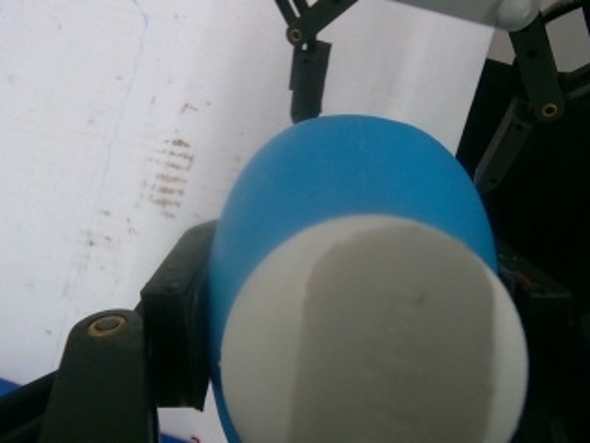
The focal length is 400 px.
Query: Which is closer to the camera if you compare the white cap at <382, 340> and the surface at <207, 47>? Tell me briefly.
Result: The white cap at <382, 340> is nearer.
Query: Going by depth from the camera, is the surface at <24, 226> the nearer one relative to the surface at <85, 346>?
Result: nope
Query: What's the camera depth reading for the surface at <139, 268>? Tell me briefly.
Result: Somewhere near 36.9 centimetres.
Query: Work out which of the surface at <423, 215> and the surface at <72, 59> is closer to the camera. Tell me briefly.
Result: Should be the surface at <423, 215>.
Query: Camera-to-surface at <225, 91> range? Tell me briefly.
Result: Maybe 36.3 centimetres.
